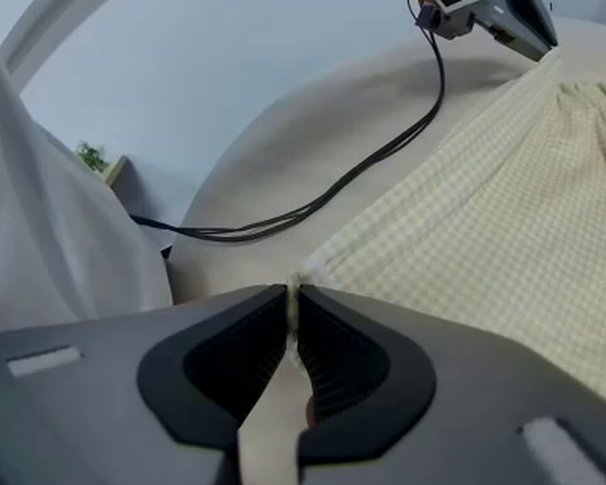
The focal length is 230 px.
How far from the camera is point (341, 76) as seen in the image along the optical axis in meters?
0.40

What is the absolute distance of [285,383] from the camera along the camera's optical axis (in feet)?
0.61

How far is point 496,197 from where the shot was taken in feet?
0.52

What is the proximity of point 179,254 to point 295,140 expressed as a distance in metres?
0.25

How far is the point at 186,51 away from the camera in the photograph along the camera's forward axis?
0.62m

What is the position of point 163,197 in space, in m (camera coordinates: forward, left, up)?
(1.128, 0.746, 0.207)

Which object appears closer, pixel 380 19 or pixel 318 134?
pixel 318 134

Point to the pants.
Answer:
[544,236]

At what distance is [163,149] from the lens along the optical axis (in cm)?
91.2

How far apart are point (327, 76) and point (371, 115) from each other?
0.777ft

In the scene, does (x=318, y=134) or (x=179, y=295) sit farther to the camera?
(x=318, y=134)

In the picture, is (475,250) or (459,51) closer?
(475,250)

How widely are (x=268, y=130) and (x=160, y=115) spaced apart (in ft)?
2.39

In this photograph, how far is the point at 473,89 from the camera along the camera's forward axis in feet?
0.74

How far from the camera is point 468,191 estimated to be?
167 millimetres

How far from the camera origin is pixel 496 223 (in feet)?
0.51

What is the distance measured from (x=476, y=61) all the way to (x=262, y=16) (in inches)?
29.97

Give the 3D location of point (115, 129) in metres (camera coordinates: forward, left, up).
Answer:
(0.772, 0.831, 0.441)
